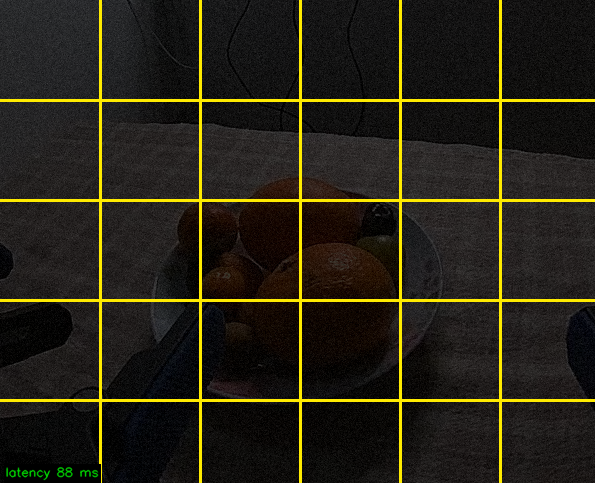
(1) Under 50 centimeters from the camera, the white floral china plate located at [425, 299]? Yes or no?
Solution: Yes.
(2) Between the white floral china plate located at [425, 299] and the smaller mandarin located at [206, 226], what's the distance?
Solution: Roughly 13.8 centimeters.
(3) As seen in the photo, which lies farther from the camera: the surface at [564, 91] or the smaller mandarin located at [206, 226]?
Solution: The surface at [564, 91].
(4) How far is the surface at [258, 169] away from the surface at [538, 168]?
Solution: Roughly 26.3 centimeters.
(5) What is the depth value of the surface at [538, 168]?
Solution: Roughly 36.4 centimeters.
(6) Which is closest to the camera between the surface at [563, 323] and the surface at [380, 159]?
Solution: The surface at [563, 323].
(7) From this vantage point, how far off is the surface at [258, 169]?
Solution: Roughly 43.0 centimeters.
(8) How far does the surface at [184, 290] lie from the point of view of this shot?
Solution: Roughly 28.7 centimeters.
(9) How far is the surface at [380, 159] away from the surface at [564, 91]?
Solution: Roughly 39.1 centimeters.
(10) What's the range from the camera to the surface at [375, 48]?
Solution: Roughly 64.4 centimeters.
